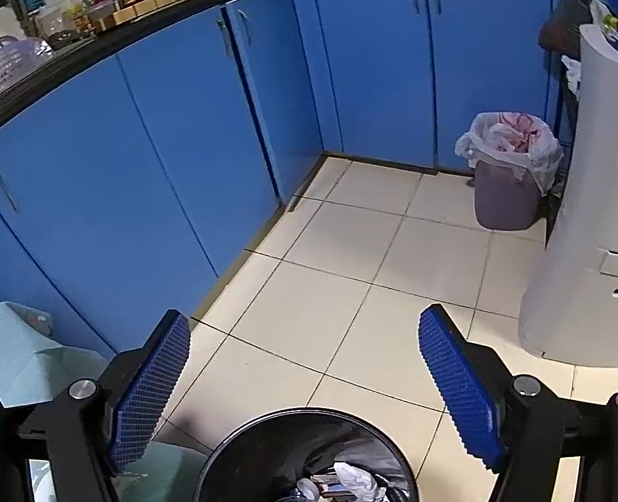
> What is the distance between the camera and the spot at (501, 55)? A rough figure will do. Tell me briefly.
I'd say 902 mm.
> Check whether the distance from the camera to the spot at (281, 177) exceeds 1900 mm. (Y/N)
N
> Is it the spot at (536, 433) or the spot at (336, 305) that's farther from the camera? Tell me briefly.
The farther one is the spot at (336, 305).
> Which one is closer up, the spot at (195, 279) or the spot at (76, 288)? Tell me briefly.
The spot at (76, 288) is nearer.
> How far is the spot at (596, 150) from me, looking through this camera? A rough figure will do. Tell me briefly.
The spot at (596, 150) sits about 432 mm away.
